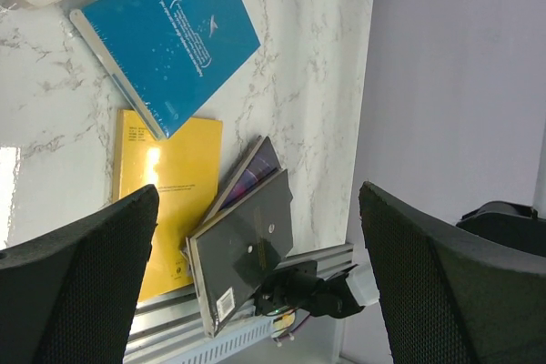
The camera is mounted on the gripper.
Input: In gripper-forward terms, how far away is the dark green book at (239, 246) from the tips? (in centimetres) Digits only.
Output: 12.0
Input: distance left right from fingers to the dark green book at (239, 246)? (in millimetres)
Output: 25 to the left
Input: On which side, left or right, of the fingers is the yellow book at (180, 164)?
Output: left
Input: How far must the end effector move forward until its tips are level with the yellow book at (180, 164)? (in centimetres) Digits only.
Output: 17.9
